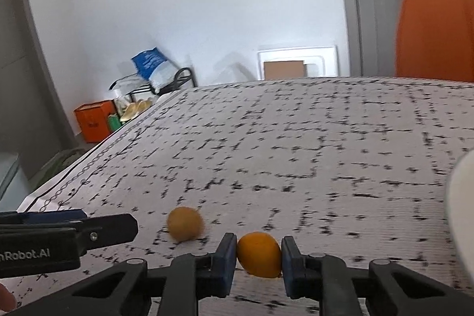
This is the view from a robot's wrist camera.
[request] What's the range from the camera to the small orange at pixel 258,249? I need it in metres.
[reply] 0.12 metres.
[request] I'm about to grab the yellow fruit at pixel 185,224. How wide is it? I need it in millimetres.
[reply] 27 millimetres.
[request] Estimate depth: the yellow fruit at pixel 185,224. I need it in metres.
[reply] 0.21 metres.
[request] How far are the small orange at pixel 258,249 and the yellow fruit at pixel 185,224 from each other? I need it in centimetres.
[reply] 11 centimetres.
